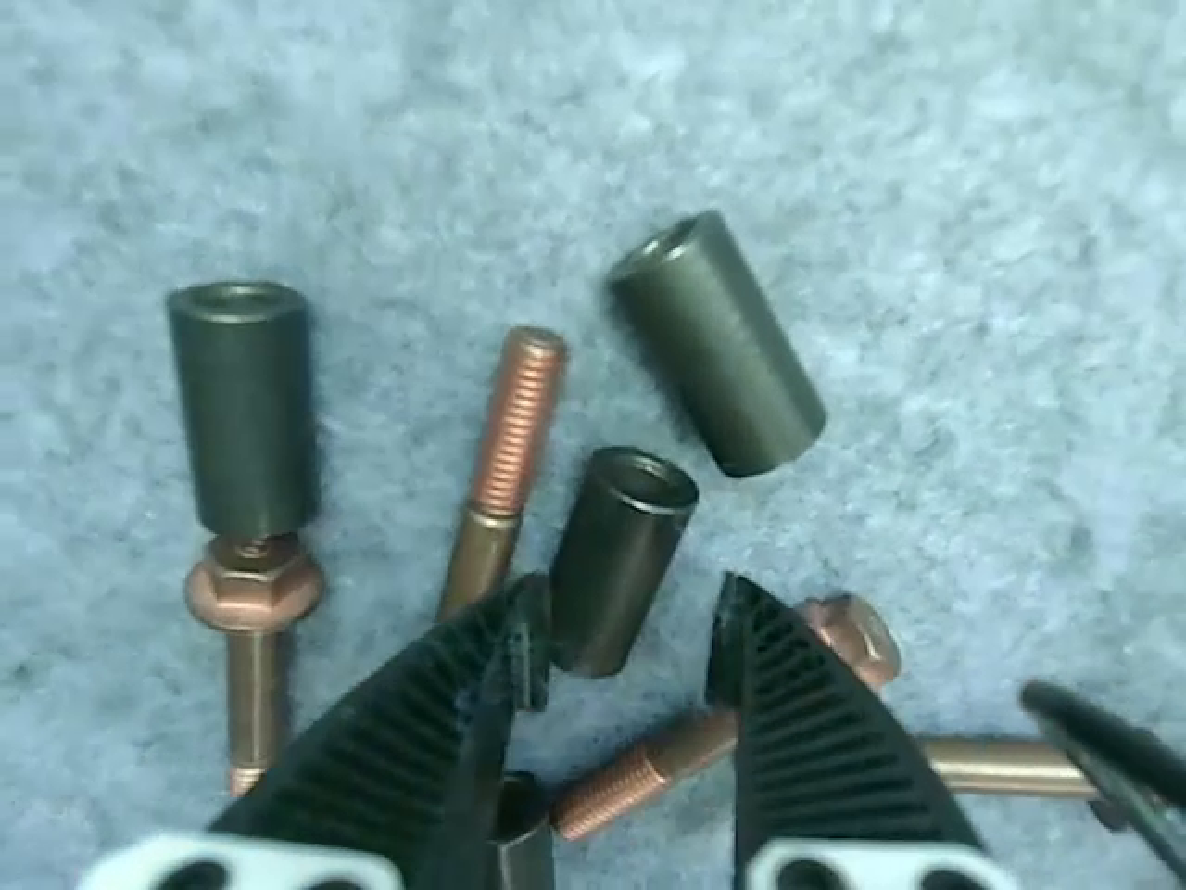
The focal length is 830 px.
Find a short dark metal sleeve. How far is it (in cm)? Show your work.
Position in the image: (621, 559)
Opposite edges: (559, 666), (654, 455)
Size in the image = √((654 - 559)² + (666 - 455)²) = 231 px
True size ≈ 3.8 cm
Distance from the camera = focal length · true size / size in the image = 830 · 3.8 / 231 = 13.7 cm
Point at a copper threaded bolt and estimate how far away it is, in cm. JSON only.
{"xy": [497, 466], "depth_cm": 12.7}
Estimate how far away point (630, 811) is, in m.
0.160
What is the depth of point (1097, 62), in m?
0.108
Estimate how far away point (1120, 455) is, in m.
0.132
